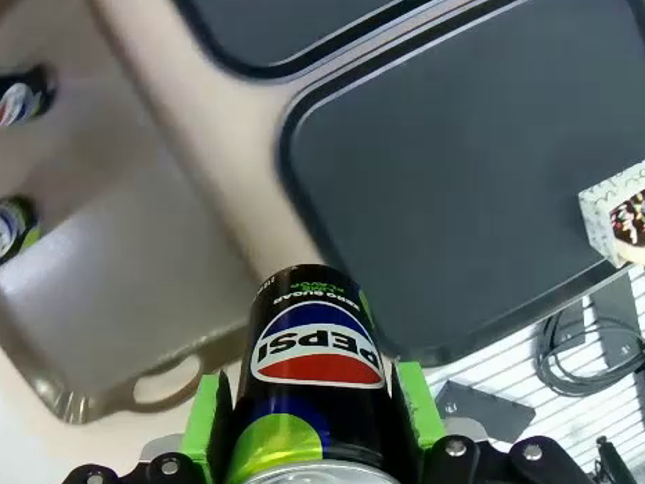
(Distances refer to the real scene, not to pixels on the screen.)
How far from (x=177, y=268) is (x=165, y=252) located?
18 mm

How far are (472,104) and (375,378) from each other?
0.275 meters

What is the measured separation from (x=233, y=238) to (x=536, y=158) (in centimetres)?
26.0

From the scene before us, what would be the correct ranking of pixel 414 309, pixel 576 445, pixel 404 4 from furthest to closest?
pixel 576 445 → pixel 414 309 → pixel 404 4

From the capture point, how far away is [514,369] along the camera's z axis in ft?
2.071

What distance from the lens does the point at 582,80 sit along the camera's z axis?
1.178ft

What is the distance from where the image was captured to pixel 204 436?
133 mm

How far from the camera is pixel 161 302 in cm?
43.4

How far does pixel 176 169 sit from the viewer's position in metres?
0.390

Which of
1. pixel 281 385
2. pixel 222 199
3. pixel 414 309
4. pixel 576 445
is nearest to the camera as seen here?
pixel 281 385

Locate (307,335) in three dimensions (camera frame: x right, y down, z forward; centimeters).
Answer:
(-0.5, 3.4, 18.2)

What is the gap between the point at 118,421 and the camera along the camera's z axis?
0.496 m

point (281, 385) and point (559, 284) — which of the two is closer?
point (281, 385)

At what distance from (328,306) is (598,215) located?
27.6 cm

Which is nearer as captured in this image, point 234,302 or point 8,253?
point 8,253

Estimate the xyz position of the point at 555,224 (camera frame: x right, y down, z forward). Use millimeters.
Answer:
(202, -15, 403)

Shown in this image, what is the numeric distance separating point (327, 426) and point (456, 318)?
1.061ft

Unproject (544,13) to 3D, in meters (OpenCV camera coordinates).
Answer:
(0.178, -0.180, 0.342)

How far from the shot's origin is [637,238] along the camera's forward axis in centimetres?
32.8

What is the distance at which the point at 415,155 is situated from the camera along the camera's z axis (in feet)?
1.266

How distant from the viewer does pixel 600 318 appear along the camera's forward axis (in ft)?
1.939

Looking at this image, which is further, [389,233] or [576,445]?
[576,445]

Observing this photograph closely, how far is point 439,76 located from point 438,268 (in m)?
0.159
